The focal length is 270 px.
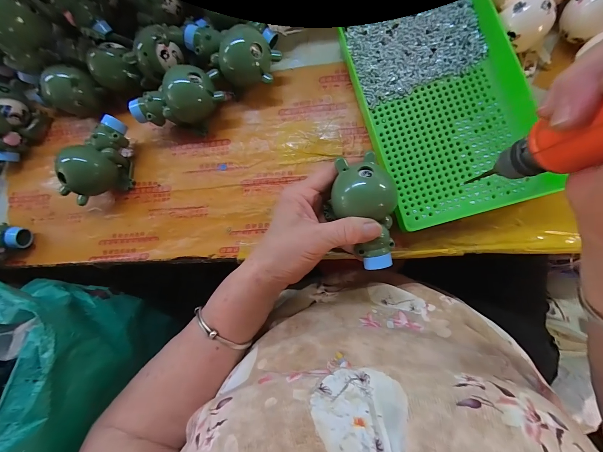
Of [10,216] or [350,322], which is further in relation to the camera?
[10,216]

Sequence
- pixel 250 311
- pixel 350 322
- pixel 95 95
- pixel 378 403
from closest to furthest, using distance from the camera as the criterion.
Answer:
pixel 378 403
pixel 250 311
pixel 350 322
pixel 95 95

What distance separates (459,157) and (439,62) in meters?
0.10

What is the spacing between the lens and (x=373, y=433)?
0.16 meters

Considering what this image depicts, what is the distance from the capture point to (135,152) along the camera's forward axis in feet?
1.16

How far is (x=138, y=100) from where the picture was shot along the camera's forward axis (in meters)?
0.30

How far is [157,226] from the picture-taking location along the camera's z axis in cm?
33.1

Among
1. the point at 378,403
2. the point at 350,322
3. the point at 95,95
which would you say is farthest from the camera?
the point at 95,95

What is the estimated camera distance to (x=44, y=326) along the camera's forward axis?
0.757ft

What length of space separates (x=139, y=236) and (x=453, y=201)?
1.186 feet

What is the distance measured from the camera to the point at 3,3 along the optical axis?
26.9 centimetres

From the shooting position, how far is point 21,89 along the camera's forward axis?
0.36m

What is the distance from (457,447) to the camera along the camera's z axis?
145mm

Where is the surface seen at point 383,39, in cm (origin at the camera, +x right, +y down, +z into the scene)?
(9.0, -20.4, 29.7)

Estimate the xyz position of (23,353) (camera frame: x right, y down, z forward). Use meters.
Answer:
(-0.230, 0.106, 0.225)

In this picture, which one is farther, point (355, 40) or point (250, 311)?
point (355, 40)

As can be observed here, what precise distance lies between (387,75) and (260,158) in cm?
16.6

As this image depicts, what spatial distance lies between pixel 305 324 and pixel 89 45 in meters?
0.40

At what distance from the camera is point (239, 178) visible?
325mm

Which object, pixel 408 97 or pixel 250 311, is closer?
pixel 250 311

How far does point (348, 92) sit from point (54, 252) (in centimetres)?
42.3

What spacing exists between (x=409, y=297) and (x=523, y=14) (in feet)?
0.97

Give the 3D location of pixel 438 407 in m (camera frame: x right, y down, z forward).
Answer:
(0.083, 0.110, 0.165)
